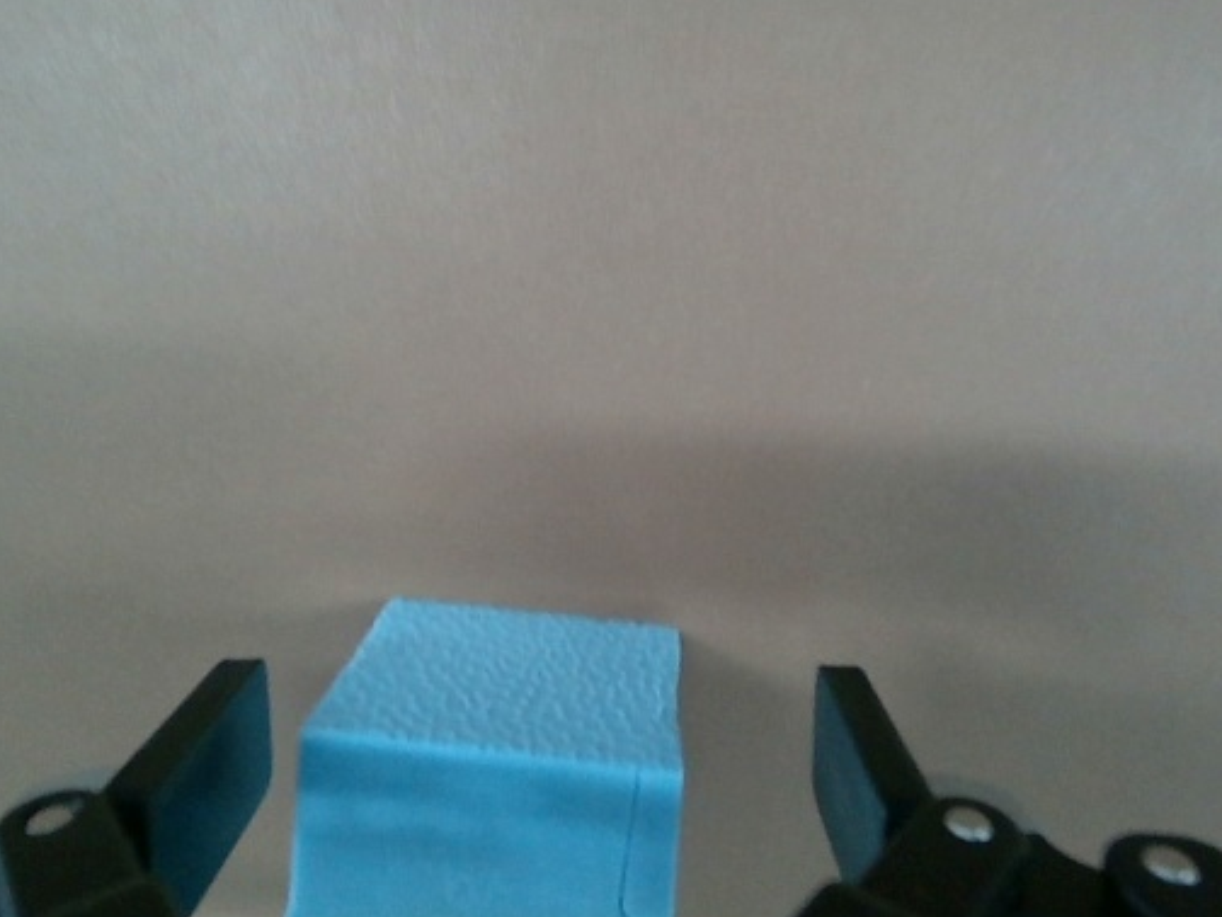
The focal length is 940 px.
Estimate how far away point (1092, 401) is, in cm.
18.7
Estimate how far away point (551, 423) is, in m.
0.19
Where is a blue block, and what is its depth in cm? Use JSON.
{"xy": [490, 755], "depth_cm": 13.8}
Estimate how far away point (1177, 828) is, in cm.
19.2
